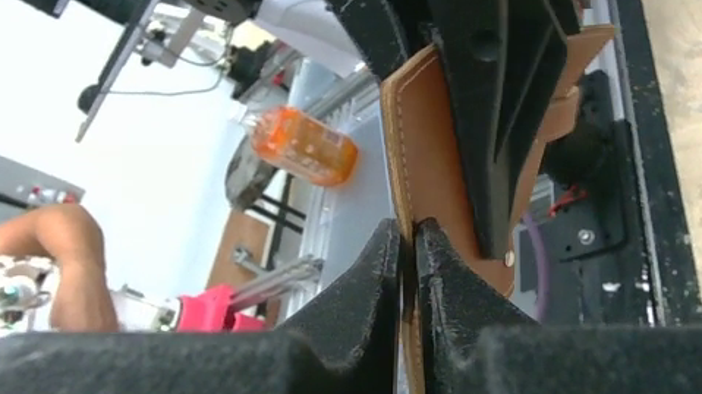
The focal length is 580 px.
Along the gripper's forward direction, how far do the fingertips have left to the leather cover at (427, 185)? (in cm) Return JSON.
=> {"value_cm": 0.8}
